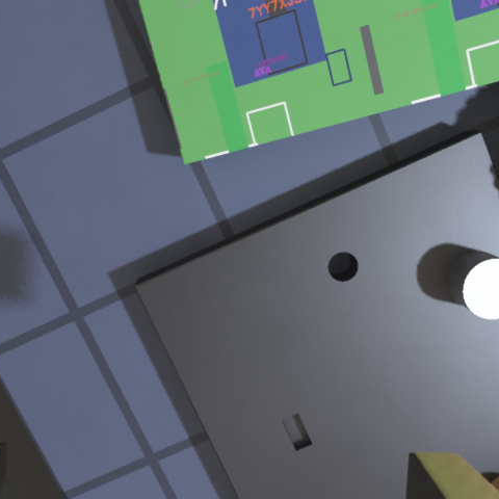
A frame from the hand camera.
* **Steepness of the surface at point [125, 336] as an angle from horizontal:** 0 degrees
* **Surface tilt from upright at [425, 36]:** 73 degrees
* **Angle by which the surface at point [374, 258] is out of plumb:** 90 degrees
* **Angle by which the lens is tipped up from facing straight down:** 11 degrees
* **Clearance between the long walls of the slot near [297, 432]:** 6 millimeters
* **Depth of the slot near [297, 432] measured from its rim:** 3 millimeters
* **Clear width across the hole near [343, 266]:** 9 millimeters
